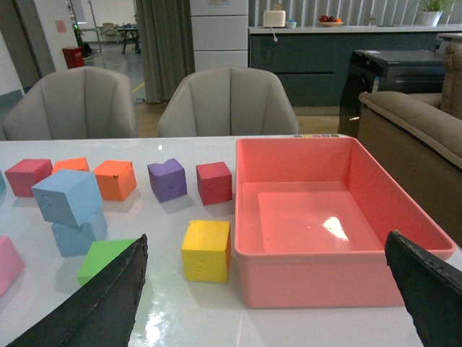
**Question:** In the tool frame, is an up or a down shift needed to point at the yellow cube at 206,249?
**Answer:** down

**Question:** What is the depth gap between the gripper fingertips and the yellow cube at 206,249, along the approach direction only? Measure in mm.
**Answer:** 202

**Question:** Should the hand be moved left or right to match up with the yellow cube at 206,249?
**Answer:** left

